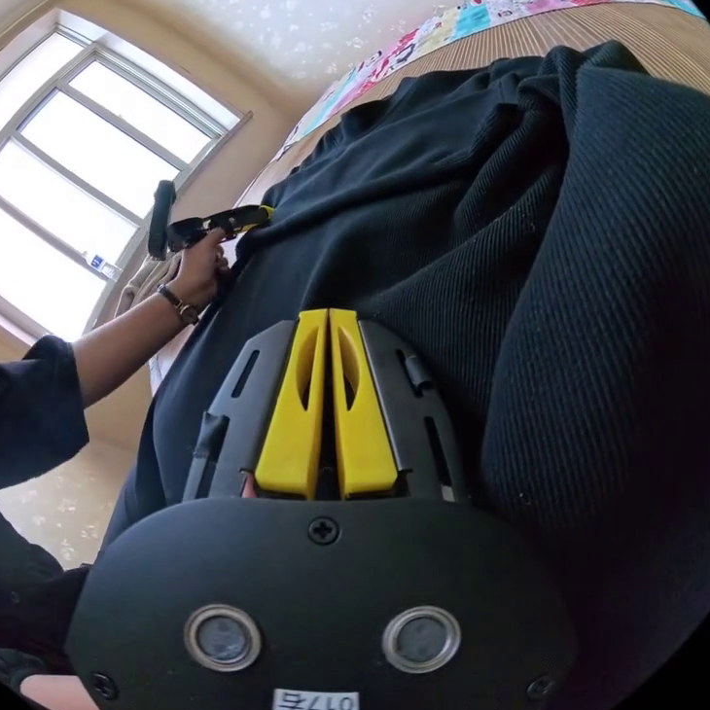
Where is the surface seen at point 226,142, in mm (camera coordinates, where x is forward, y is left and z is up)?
(1248, 798, 1337)

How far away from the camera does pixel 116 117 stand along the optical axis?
2.812ft

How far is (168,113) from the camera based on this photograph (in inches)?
42.66

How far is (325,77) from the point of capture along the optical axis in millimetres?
1085

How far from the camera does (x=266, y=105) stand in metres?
1.30

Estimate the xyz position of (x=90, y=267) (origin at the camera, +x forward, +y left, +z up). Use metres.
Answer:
(1.082, 1.593, 0.479)

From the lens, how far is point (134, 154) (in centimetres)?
105.5

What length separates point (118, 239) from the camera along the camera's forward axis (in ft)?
3.83

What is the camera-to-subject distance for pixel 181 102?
106.7 cm

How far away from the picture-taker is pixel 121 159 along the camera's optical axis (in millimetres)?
1012

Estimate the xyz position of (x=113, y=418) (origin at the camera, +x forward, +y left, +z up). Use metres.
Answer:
(1.275, 1.508, -0.462)

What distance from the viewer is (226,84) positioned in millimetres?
1090
